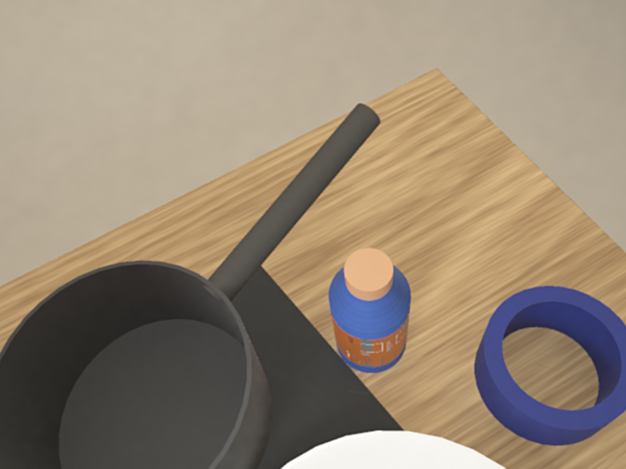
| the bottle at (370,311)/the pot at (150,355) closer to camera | bottle |
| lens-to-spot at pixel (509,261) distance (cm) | 48.9 |
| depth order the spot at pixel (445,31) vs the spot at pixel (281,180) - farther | spot at pixel (445,31) |
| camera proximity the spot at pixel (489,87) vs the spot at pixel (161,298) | spot at pixel (161,298) |
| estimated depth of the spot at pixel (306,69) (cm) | 150.7 |
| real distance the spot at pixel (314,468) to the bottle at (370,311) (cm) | 12.0 |
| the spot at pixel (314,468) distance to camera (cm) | 40.2 |
